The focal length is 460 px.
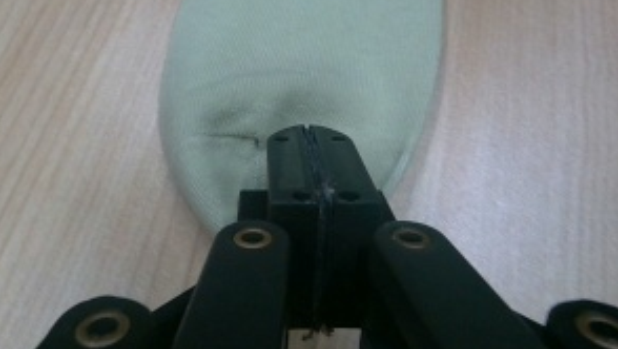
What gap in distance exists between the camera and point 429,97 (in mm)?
124

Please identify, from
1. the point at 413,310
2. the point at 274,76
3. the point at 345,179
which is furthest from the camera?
the point at 274,76

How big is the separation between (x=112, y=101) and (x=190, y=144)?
42 millimetres

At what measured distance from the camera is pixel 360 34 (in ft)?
0.382

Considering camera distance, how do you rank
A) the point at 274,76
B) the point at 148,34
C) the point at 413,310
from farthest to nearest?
the point at 148,34 > the point at 274,76 > the point at 413,310

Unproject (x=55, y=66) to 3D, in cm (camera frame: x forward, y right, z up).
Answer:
(12.8, -7.6, 3.2)

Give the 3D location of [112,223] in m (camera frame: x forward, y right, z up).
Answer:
(0.110, -0.049, -0.012)

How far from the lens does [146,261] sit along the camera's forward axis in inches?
4.21

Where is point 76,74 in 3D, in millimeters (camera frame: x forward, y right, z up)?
(127, -69, 29)

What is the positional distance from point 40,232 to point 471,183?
0.353 ft

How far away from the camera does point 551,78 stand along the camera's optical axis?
129 millimetres

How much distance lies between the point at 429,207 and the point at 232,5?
74 millimetres

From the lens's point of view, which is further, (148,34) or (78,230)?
(148,34)

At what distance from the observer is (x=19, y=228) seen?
0.358 ft

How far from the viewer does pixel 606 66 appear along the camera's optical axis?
13.0 centimetres

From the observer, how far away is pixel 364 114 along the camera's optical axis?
0.343ft

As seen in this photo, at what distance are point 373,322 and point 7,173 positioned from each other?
0.334ft

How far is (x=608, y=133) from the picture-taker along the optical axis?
0.122 meters

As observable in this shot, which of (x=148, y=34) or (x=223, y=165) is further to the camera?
(x=148, y=34)

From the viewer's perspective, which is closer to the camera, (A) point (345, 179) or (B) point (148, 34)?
(A) point (345, 179)

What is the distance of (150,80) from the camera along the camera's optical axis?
0.127 m

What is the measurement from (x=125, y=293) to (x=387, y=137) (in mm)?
70
